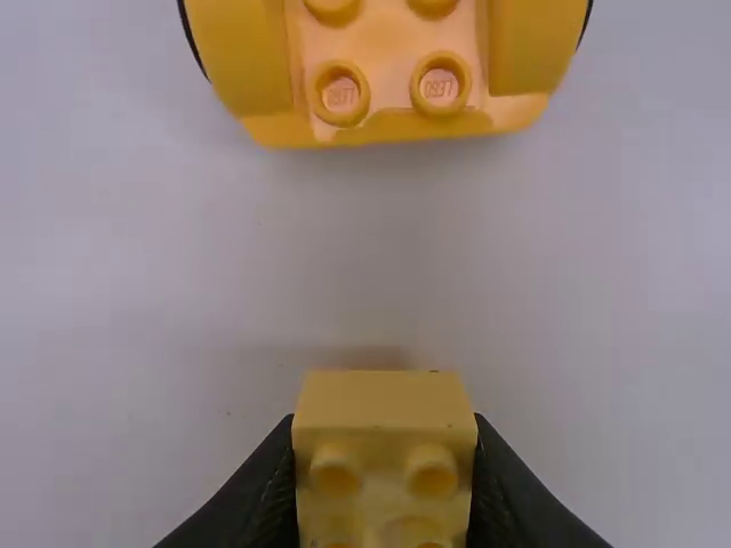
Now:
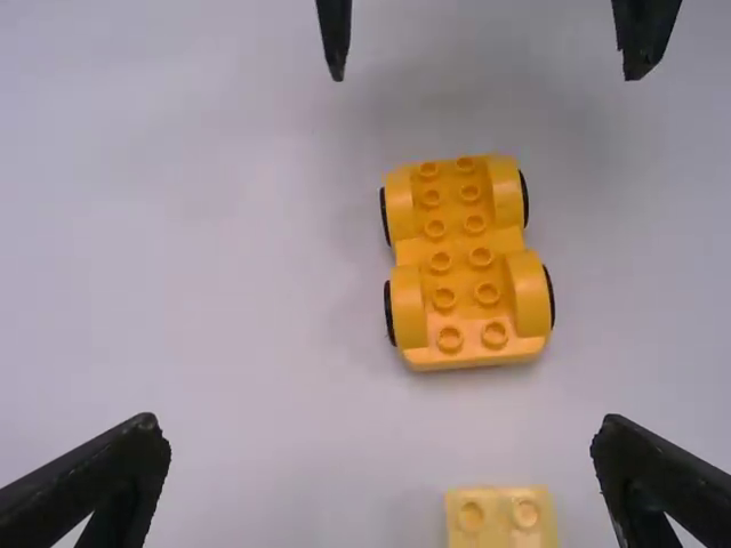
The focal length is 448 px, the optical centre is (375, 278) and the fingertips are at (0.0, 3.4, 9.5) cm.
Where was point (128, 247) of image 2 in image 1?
out of view
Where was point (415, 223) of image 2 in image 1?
out of view
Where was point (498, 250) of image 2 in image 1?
out of view
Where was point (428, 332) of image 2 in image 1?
[294, 75]
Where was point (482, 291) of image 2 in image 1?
out of view
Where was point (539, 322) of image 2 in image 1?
[544, 59]
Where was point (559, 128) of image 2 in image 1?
out of view
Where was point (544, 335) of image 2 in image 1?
[549, 90]
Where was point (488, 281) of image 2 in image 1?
out of view
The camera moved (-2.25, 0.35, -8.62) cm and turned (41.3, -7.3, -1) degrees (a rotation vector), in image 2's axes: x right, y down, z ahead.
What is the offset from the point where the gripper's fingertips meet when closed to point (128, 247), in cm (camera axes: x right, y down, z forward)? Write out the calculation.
Same point in image 1: out of view, so can't triangulate
Estimated depth ≈ 23.6 cm
Right of the camera ≈ -13.2 cm
Down from the camera ≈ -1.7 cm
From the fingertips = (right, down, depth) − fingertips = (-13.2, -1.7, 23.6) − (0.0, 3.4, 9.5) = (-13.2, -5.1, 14.1) cm
Between the fingers? no
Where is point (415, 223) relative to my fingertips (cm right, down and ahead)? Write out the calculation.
Same point in image 1: out of view, so can't triangulate
Estimated depth ≈ 18.8 cm
Right of the camera = (x − centre x) × depth ÷ focal length = (415 − 375) × 18.8 ÷ 448 = 1.7 cm
Down from the camera = (y − centre y) × depth ÷ focal length = (223 − 278) × 18.8 ÷ 448 = -2.3 cm
From the fingertips = (right, down, depth) − fingertips = (1.7, -2.3, 18.8) − (0.0, 3.4, 9.5) = (1.7, -5.7, 9.3) cm
Between the fingers? no
